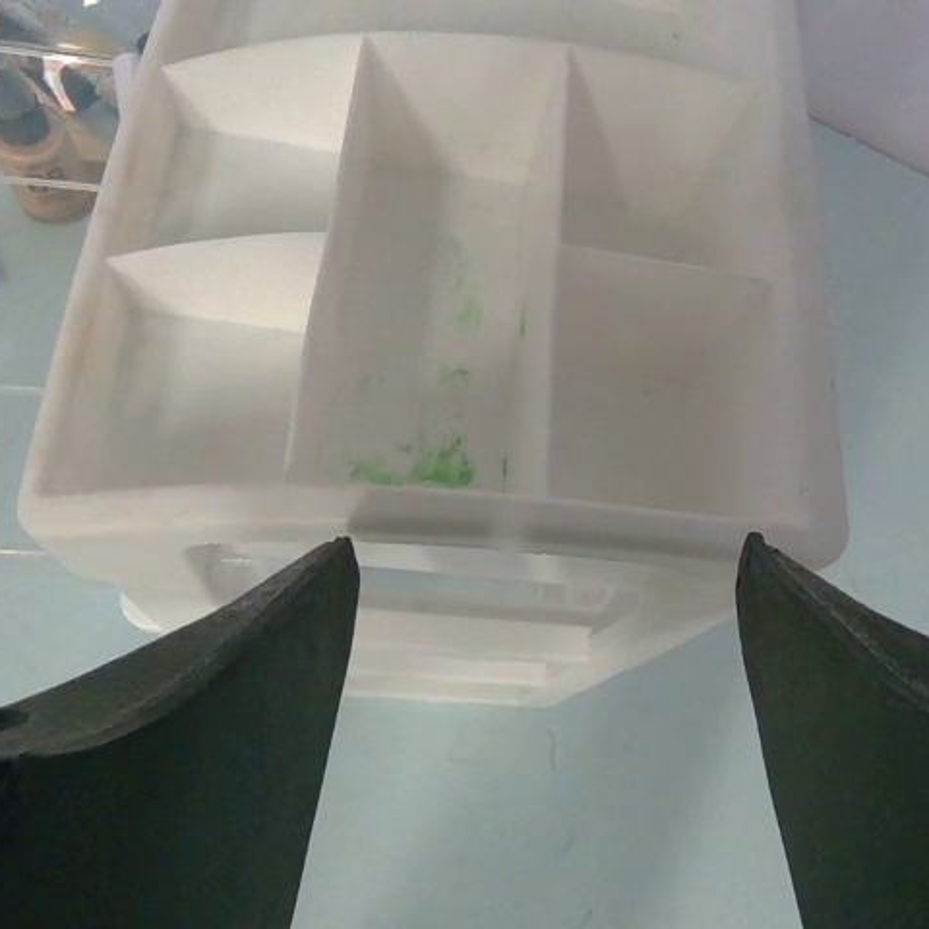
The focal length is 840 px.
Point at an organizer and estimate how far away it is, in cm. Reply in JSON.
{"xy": [446, 329], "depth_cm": 22.7}
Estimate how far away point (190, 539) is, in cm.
16.3
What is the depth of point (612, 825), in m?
0.390
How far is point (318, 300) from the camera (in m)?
0.176
